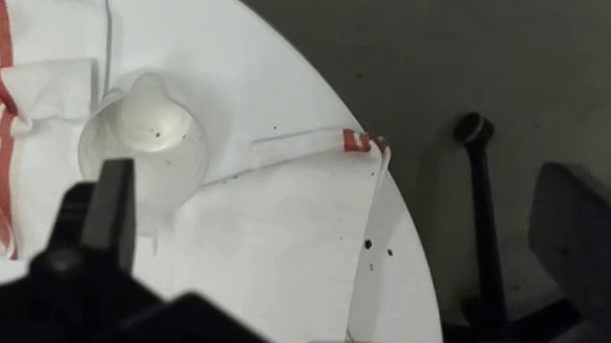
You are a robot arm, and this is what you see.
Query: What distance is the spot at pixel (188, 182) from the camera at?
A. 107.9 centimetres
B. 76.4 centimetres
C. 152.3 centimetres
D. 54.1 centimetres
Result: D.
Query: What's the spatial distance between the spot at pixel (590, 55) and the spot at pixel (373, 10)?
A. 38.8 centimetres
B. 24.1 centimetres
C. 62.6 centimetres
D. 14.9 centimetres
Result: A.
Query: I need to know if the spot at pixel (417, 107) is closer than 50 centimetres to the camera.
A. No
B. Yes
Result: A.
